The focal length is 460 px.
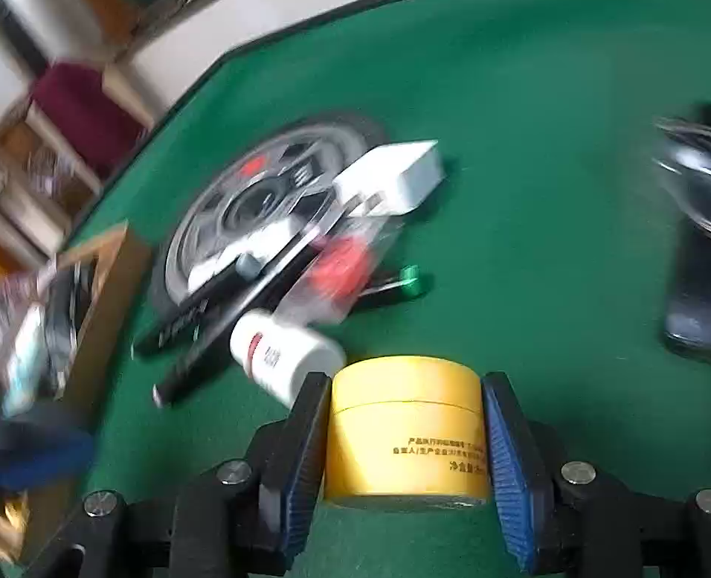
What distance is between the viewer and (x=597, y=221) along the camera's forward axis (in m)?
0.195

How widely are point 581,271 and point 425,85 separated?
23.1cm

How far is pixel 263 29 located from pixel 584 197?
5.024 ft

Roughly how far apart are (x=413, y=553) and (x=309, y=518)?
0.293 ft

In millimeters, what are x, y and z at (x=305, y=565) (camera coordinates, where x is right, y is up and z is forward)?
(-24, -115, 166)

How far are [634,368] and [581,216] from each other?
8.4 cm

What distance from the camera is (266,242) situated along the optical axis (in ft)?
0.831

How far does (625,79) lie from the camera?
243 mm

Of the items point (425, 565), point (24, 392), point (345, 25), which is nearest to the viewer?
point (425, 565)

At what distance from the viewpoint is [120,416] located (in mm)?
285

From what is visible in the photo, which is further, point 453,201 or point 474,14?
point 474,14

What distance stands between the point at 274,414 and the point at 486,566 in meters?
0.126

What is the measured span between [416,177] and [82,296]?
305mm

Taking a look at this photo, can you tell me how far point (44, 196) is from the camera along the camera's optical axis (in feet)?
3.395

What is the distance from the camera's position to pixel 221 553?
0.060 meters

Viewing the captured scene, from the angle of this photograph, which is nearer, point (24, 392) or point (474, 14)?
point (24, 392)

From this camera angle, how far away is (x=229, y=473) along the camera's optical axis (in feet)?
0.268

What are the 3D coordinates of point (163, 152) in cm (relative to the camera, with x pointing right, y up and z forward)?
(-26.8, 18.3, 57.7)

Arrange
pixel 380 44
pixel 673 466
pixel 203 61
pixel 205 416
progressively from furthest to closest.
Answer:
pixel 203 61
pixel 380 44
pixel 205 416
pixel 673 466

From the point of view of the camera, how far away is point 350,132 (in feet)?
1.158

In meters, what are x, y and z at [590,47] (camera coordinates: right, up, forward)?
(0.174, 0.183, 0.280)

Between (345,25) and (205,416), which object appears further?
(345,25)

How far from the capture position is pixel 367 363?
0.352 ft
